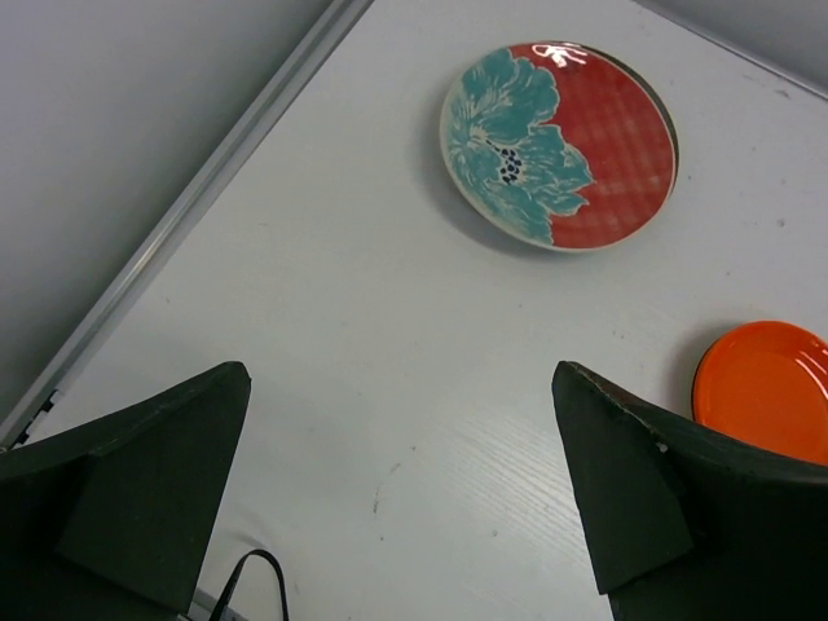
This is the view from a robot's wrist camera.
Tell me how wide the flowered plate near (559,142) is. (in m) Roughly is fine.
0.22
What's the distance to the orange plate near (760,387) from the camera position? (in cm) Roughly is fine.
43
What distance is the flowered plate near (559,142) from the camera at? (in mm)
465
